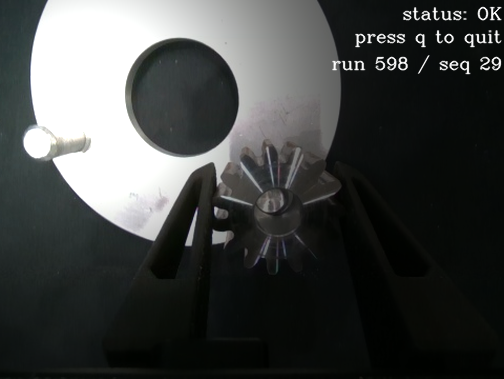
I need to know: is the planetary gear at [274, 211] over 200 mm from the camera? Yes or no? No.
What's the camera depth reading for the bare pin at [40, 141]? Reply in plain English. The photo places the bare pin at [40, 141] at a depth of 125 mm.
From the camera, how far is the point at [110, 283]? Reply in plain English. The camera sees the point at [110, 283] at a depth of 178 mm.
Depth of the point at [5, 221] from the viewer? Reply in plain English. The range from the camera to the point at [5, 221] is 173 mm.
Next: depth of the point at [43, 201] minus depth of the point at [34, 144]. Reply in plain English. From the viewpoint, the point at [43, 201] is farther than the point at [34, 144] by approximately 43 mm.
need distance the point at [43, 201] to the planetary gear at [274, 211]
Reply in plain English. The point at [43, 201] and the planetary gear at [274, 211] sit about 131 mm from each other.
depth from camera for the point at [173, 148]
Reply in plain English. The point at [173, 148] lies at roughly 158 mm from the camera.
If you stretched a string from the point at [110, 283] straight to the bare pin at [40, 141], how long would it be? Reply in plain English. Straight-line distance, the point at [110, 283] to the bare pin at [40, 141]: 86 mm.
